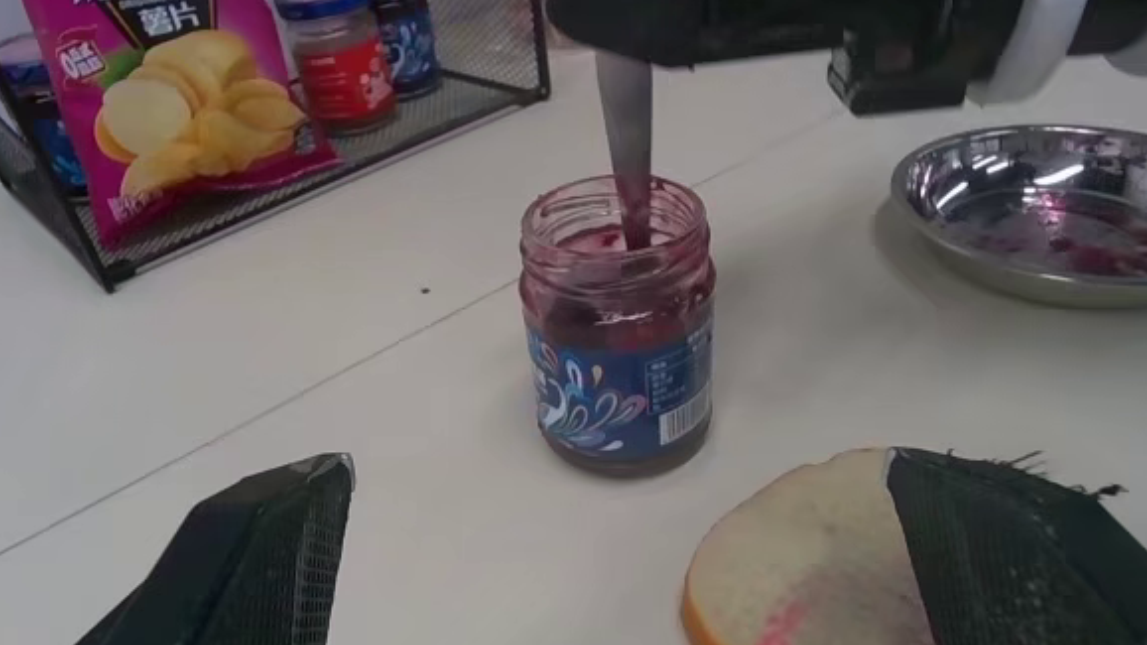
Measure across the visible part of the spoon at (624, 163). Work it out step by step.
Real span ≈ 4.9 cm
Edges: (624, 58), (624, 233)
Apparent span = 233 - 58 = 175 px
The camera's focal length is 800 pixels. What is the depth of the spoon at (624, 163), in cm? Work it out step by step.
Depth = focal length · real span / apparent span = 800 · 4.9 / 175 = 22.4 cm
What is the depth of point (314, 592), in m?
0.089
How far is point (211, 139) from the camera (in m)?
0.411
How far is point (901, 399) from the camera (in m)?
0.274
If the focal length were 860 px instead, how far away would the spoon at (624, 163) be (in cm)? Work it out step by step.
Depth = focal length · real span / apparent span = 860 · 4.9 / 175 = 24.1 cm
